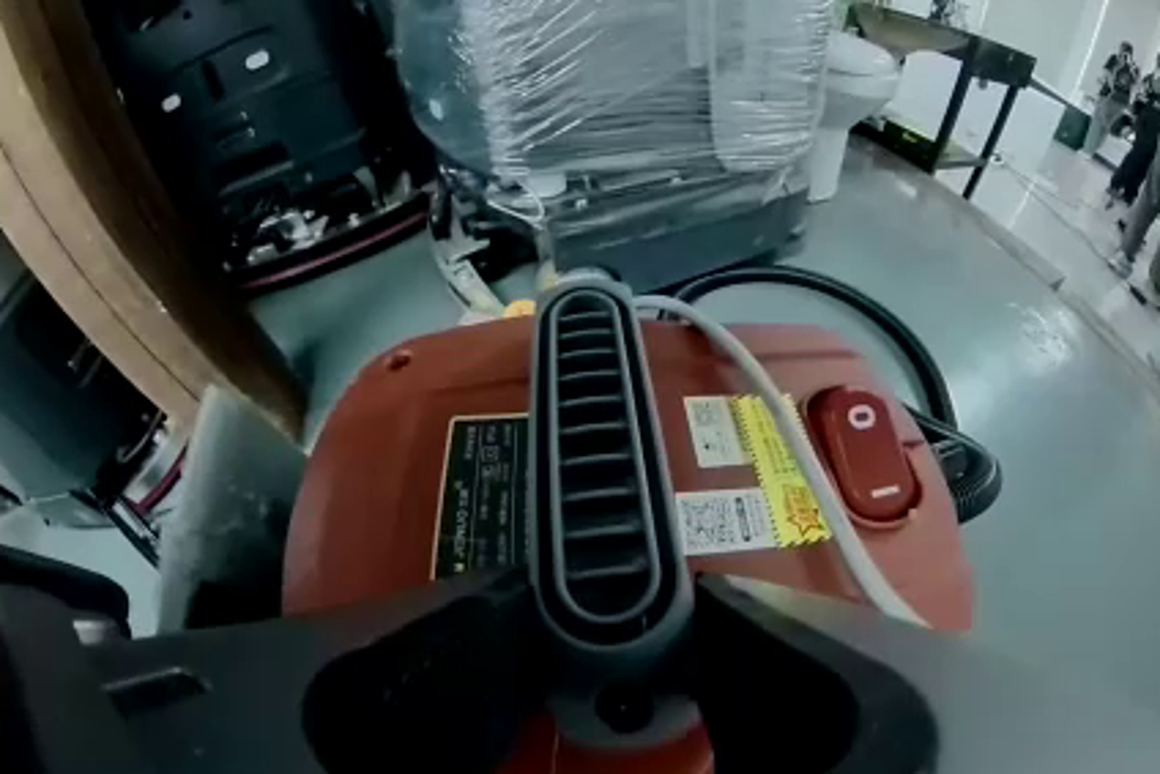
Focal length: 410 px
### How far should the jaws open to grab the black ribbed handle, in mm?
About 34mm

